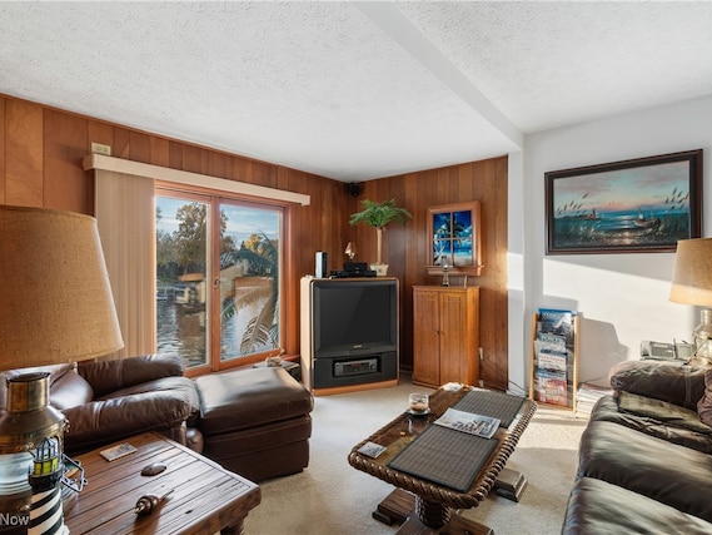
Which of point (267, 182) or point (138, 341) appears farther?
point (267, 182)

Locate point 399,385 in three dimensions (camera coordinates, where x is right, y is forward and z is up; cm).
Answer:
(46, 374, -123)

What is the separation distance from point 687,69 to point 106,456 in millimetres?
3667

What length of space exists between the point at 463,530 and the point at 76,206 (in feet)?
10.0

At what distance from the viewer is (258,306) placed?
12.4 ft

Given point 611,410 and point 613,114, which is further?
point 613,114

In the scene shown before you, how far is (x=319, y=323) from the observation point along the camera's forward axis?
3.52 m

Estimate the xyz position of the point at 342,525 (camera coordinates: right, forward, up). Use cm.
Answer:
(-6, 171, -123)

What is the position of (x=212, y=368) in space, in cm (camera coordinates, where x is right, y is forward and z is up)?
(-134, 335, -94)

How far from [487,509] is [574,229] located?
2.36 m

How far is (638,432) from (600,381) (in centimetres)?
149

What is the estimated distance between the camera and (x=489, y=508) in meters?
1.81

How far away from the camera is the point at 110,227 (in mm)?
2587

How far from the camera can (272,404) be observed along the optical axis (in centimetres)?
207

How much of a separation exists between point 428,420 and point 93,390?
2013mm

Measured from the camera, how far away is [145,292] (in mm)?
2775

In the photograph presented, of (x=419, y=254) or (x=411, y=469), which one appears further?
(x=419, y=254)

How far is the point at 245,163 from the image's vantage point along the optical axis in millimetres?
3539

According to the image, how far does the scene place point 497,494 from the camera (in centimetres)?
190

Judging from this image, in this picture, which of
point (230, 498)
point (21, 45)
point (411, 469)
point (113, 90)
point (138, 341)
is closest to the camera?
point (230, 498)

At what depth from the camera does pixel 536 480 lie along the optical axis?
80.4 inches

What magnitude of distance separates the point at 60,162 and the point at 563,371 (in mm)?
4146

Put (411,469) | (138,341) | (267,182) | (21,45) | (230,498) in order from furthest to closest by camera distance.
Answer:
(267,182) > (138,341) > (21,45) > (411,469) > (230,498)
